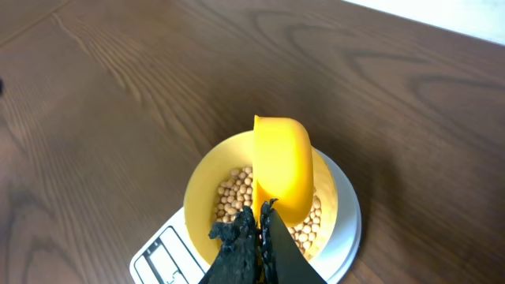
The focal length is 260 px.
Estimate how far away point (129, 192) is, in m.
0.323
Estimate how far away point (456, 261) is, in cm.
21.4
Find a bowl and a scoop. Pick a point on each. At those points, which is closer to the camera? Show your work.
Bowl: pixel (230, 155), depth: about 23.7 cm
Scoop: pixel (282, 180), depth: about 11.8 cm
Compare the depths: 11.8 < 23.7
Closer: scoop
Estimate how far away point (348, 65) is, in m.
0.348
